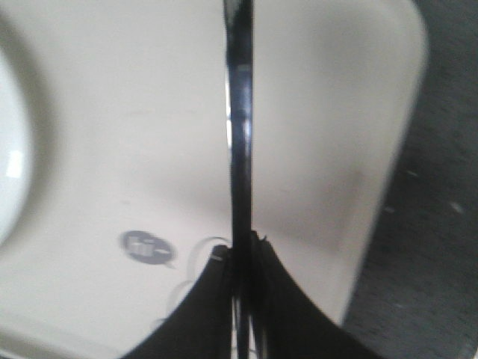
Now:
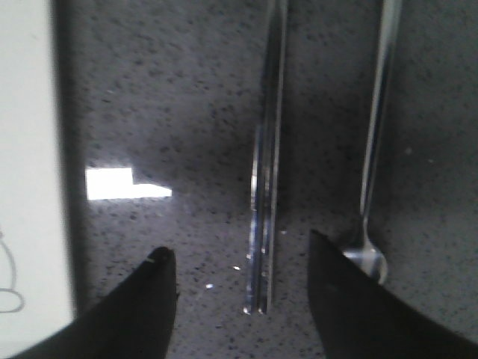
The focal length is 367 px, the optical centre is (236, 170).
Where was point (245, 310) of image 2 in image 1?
out of view
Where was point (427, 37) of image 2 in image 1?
out of view
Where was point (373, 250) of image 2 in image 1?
out of view
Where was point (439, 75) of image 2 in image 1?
out of view
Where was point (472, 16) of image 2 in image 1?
out of view
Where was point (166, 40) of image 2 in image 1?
[453, 210]
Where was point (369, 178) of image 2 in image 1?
out of view
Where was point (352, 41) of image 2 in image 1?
out of view
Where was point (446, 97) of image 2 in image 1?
out of view
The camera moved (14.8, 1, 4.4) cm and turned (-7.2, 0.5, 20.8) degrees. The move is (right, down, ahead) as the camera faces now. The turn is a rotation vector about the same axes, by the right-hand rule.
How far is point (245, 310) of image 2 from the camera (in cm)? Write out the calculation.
Same point in image 1: out of view, so can't triangulate
Depth ~ 19.5 cm
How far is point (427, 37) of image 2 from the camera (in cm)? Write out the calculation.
Same point in image 1: out of view, so can't triangulate
Depth ~ 17.1 cm
